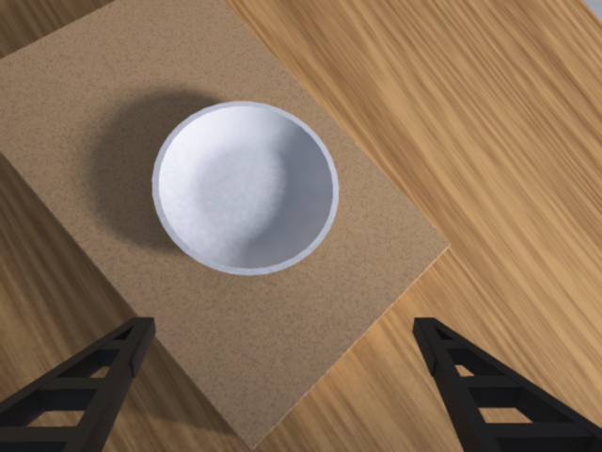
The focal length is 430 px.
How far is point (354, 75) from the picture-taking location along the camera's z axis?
0.292 m

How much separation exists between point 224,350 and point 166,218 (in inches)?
2.61

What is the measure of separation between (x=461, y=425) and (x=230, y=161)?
0.170 meters

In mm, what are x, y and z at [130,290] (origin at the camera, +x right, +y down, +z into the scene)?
(-79, 30, 197)

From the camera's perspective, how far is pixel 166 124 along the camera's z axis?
0.731ft

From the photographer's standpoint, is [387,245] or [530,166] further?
[530,166]

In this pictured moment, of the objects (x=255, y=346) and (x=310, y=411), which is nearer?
(x=255, y=346)

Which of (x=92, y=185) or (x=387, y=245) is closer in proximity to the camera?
(x=92, y=185)

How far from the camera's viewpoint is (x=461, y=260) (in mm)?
268

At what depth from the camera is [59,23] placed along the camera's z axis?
0.261m

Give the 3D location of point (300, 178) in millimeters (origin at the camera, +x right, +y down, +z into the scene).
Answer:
(0, -25, 224)

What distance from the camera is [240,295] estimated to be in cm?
20.6

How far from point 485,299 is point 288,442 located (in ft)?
0.474

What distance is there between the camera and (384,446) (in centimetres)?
22.8

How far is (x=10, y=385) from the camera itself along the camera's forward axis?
204 mm

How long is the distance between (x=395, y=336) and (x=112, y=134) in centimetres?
18.9

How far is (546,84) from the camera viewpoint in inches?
12.72
